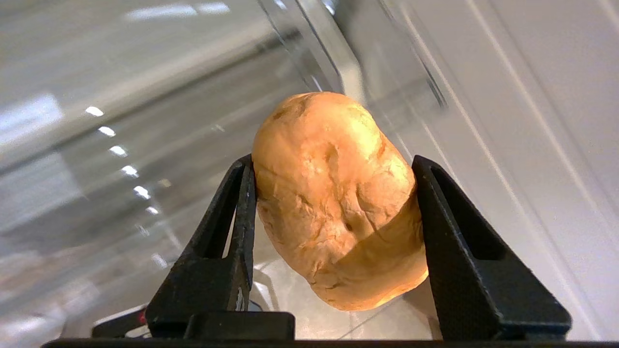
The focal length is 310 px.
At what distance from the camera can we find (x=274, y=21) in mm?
353

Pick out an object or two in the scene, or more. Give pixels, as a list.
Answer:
- orange-brown bread roll [334, 198]
